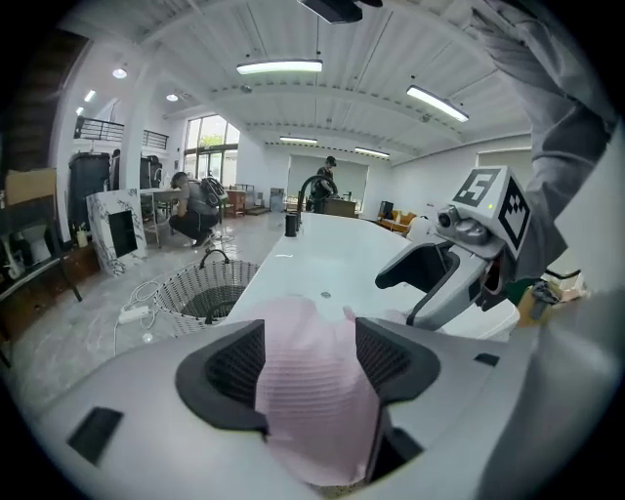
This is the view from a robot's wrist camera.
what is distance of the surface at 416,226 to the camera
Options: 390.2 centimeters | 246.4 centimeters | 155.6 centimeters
246.4 centimeters
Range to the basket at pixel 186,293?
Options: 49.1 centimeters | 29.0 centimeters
49.1 centimeters
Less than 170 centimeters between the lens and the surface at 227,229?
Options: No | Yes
No
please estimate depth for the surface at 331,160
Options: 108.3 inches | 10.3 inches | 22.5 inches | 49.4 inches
108.3 inches
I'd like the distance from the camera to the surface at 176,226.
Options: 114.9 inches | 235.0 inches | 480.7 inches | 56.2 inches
56.2 inches
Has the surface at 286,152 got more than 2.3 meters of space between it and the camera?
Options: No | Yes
Yes
